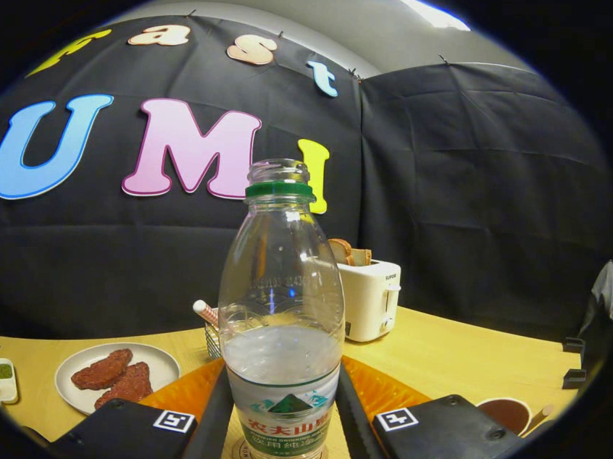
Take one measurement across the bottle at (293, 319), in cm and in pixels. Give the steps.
True size ≈ 5.6 cm
Endpoints: (218, 319), (344, 319)
Size in the image = 344 − 218 = 126 px
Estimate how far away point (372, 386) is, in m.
0.096
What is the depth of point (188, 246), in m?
0.491
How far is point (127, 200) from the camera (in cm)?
38.3
